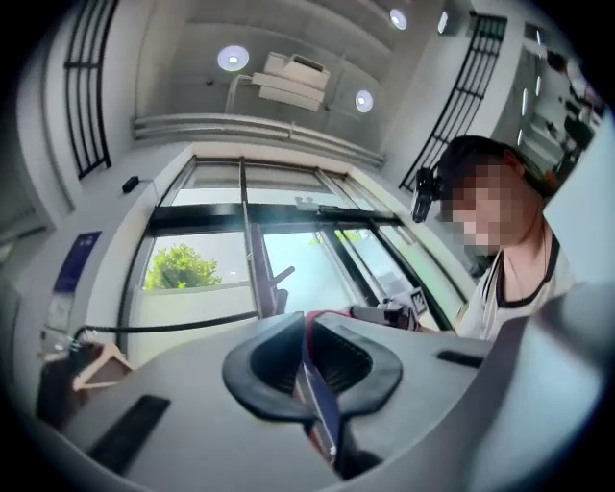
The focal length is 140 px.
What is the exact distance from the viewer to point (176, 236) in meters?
1.06

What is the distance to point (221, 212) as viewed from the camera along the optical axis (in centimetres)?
122.9

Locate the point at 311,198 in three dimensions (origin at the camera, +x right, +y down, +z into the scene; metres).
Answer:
(0.083, -0.561, 1.810)

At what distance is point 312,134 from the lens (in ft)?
9.32

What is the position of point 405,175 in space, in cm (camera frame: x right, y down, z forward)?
(284.1, -189.0, 340.4)

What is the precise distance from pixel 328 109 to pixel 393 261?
421.6cm

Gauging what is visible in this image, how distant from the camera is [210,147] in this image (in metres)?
2.14

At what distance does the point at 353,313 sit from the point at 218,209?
1413 mm

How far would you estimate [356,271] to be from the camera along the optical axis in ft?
4.21

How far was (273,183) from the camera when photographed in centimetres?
265.8

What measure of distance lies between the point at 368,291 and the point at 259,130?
10.907ft

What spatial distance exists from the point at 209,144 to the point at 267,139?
3.915 feet

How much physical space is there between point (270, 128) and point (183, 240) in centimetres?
280.6

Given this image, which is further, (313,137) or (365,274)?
(313,137)

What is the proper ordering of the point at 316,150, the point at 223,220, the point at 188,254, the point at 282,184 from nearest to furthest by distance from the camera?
1. the point at 188,254
2. the point at 223,220
3. the point at 282,184
4. the point at 316,150

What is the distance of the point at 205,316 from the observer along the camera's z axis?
29.10 inches

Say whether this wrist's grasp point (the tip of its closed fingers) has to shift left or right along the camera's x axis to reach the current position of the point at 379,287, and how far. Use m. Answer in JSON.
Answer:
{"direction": "right", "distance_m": 0.640}

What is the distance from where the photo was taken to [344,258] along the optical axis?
1.30 meters

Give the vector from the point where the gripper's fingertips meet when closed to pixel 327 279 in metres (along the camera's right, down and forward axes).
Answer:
(0.176, 0.260, 1.085)

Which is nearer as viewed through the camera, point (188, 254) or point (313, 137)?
point (188, 254)

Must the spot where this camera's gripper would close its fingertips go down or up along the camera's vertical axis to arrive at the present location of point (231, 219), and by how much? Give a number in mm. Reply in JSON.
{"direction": "up", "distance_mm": 265}

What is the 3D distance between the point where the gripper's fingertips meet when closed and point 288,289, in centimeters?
97.2

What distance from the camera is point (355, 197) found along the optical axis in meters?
3.14

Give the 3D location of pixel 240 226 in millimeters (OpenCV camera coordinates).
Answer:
(-621, -152, 1321)

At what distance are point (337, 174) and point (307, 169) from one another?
0.91m

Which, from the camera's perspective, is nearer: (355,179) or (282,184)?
(282,184)

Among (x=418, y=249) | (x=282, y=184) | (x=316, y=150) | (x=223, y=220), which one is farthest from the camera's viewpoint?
(x=316, y=150)
